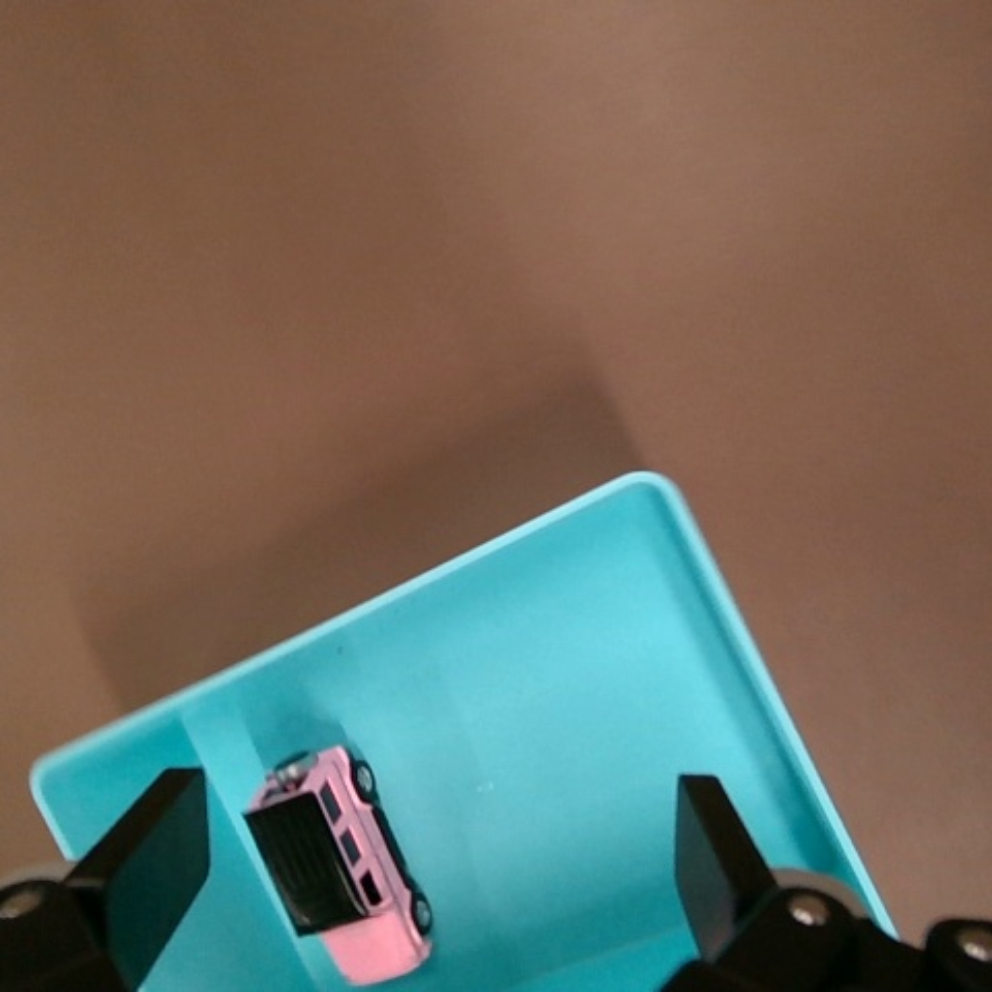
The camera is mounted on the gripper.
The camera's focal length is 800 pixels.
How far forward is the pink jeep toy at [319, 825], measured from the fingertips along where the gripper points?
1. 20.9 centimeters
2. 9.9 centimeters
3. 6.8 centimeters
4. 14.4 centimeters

1

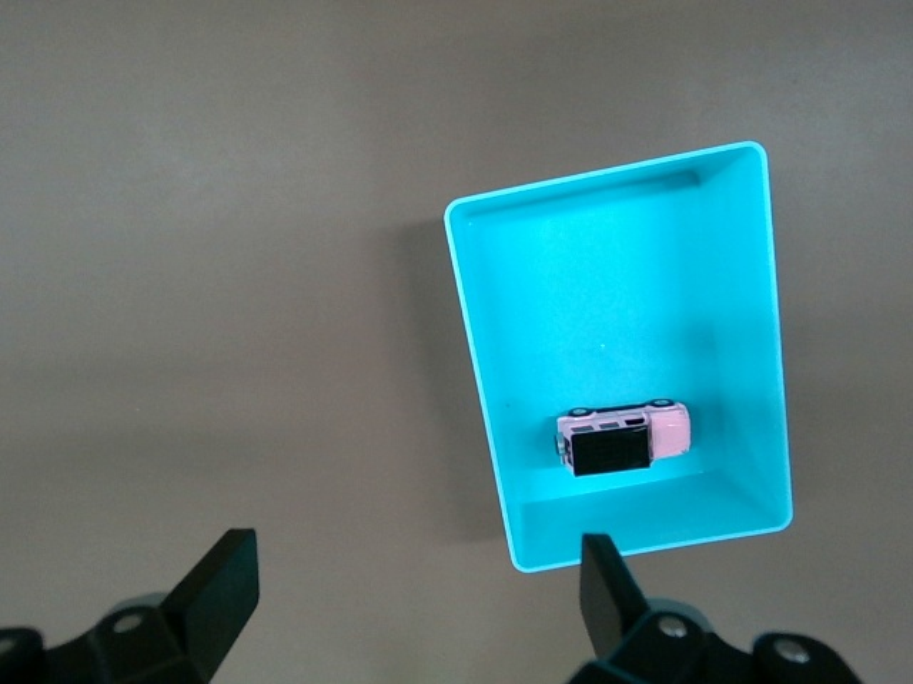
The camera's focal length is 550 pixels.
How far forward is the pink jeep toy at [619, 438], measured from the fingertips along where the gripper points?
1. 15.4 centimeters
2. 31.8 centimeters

2

